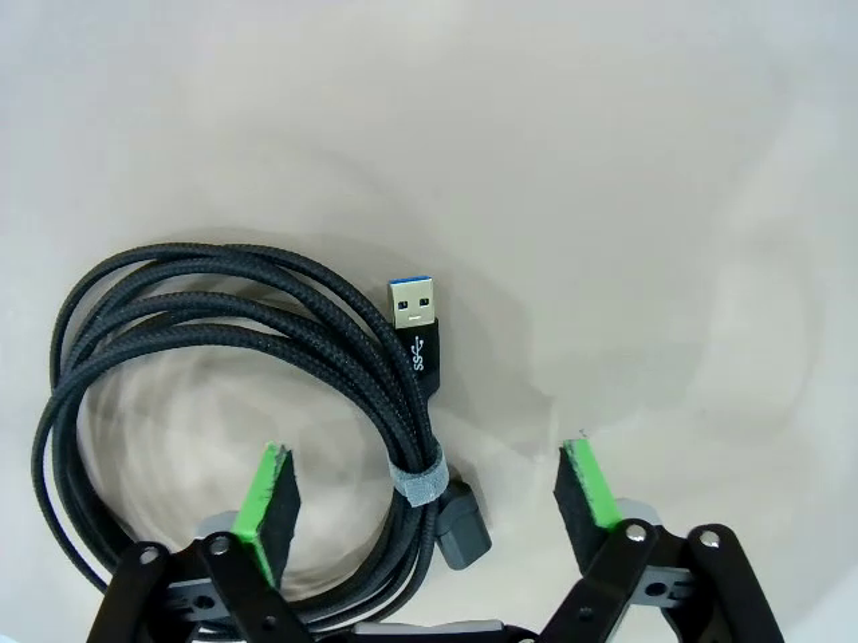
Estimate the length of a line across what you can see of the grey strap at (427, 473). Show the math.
Real size ≈ 1.6 cm
Opposite edges: (396, 487), (447, 466)
Size in pixels = √((447 − 396)² + (487 − 466)²) = 55 px
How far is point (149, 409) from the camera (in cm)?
14.2
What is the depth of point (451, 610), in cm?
18.3
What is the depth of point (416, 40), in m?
0.111
